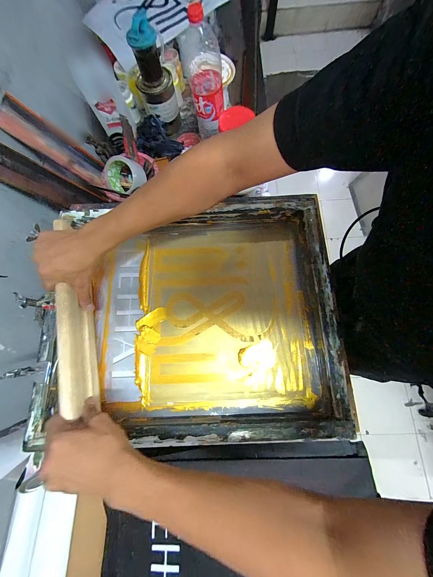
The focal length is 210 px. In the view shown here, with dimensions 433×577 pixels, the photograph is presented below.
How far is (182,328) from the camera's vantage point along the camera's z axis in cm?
42.4

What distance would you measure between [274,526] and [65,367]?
322 mm

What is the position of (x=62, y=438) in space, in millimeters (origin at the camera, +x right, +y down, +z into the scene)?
(-187, 183, 250)

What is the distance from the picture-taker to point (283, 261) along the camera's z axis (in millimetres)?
449

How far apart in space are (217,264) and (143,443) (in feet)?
1.16

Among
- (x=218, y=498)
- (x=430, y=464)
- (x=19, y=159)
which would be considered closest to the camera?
(x=218, y=498)

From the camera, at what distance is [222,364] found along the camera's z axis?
0.41 meters

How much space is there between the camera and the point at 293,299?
1.421 ft

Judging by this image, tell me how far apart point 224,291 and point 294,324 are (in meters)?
0.16

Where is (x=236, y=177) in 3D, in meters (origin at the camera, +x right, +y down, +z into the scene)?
(0.025, -0.144, 0.267)

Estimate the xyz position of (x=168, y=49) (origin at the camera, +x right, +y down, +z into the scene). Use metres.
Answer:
(-0.153, -0.765, 0.659)

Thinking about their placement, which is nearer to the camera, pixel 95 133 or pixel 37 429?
pixel 37 429

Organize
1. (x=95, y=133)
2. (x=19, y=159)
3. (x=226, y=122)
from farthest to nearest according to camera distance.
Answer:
(x=95, y=133), (x=226, y=122), (x=19, y=159)

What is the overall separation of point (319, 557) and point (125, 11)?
50.98 inches

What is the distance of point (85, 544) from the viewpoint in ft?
1.68

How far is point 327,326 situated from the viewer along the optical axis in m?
0.38

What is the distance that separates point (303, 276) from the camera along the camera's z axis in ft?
1.43

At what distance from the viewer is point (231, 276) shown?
0.45m

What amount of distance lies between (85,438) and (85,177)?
651 millimetres

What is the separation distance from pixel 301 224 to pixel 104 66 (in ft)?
2.49

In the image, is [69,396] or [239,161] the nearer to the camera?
[239,161]

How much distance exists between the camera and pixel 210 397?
393 mm

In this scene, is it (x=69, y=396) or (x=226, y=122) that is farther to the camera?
(x=226, y=122)
